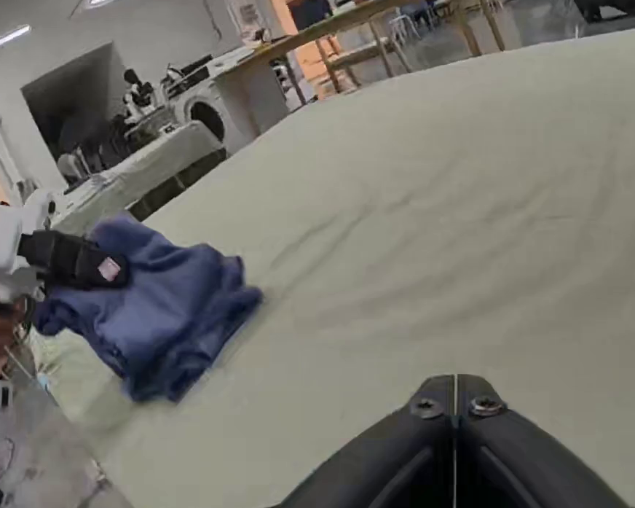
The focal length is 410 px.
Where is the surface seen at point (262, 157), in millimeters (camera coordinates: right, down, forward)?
(-146, -238, 1040)

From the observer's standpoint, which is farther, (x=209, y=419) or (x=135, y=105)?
(x=135, y=105)

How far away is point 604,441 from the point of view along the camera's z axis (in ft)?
0.493

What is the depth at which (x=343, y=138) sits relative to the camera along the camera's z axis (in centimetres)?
82.4

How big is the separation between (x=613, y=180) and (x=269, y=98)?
2874 millimetres

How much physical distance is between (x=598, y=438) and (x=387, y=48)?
3.320 metres

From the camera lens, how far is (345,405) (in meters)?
0.262

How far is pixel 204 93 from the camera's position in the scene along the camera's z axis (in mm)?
2685

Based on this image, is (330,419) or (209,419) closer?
(330,419)

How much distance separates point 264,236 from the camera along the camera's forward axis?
56.8 cm

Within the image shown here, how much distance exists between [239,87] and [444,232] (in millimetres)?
2585

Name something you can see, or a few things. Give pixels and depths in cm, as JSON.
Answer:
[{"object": "shirt", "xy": [167, 313], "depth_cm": 39.8}]

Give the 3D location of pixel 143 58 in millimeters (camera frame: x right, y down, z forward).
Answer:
(-3334, -3248, 6646)

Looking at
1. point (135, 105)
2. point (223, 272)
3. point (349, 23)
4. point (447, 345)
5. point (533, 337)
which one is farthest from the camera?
point (135, 105)

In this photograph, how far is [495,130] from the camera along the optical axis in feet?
1.654

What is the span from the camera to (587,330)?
0.660 ft

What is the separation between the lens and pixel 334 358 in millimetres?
303

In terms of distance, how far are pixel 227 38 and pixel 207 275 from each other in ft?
27.071
